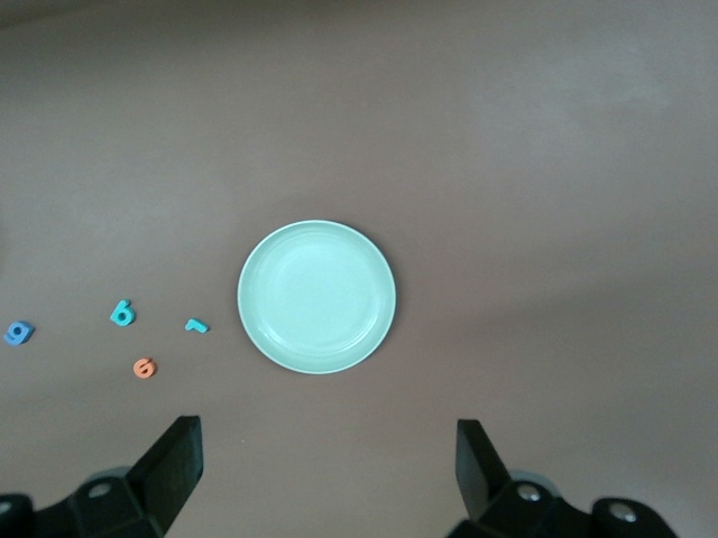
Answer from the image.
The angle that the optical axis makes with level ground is 83°.
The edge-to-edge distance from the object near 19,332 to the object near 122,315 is 10.7 cm.
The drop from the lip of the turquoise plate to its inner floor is 1.9 cm.
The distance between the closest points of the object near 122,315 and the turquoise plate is 14.3 cm.
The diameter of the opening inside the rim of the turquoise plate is 18.5 cm.
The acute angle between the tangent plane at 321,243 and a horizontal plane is 8°.
